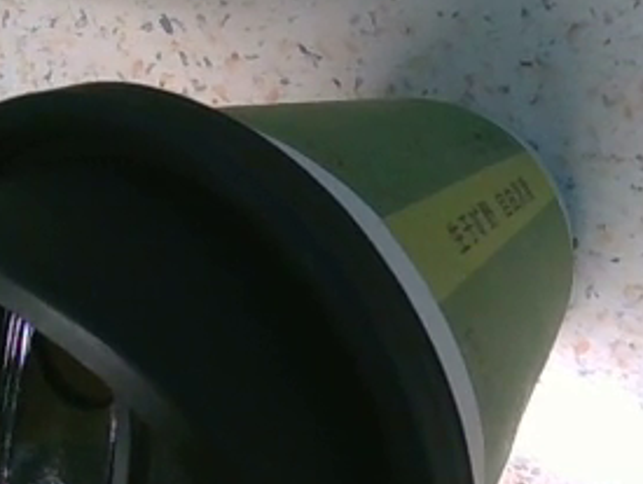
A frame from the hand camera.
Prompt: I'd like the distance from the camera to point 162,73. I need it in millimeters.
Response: roughly 229 mm

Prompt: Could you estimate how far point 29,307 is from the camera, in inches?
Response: roughly 3.2 in

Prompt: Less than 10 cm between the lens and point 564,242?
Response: no

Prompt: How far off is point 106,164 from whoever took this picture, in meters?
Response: roughly 0.095 m

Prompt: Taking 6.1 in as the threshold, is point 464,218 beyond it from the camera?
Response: no

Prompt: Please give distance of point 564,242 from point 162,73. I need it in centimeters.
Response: roughly 10.9 cm

